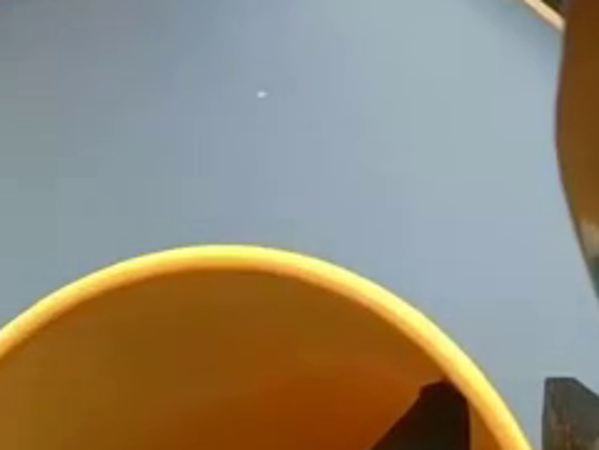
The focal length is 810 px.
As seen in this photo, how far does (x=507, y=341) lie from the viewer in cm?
21.5

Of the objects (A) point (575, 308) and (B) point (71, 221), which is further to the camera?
(B) point (71, 221)

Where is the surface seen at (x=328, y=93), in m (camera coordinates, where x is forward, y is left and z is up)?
(0.288, -0.011, 0.046)

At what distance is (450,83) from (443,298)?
0.087 metres

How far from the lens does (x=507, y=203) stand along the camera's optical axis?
24.2cm

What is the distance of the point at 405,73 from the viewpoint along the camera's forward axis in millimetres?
285

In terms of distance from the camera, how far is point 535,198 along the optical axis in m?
0.241

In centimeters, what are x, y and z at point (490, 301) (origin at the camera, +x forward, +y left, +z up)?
(22.4, -5.5, -2.2)

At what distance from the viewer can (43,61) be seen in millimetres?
331

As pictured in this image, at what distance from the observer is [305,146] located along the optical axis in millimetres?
275

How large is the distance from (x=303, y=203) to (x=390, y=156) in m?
0.033

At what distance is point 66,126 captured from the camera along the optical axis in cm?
30.6

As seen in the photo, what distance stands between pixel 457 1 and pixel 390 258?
11.7 cm

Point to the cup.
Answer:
[180, 431]

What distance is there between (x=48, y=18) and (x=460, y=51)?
6.66 inches

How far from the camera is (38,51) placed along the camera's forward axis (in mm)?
336
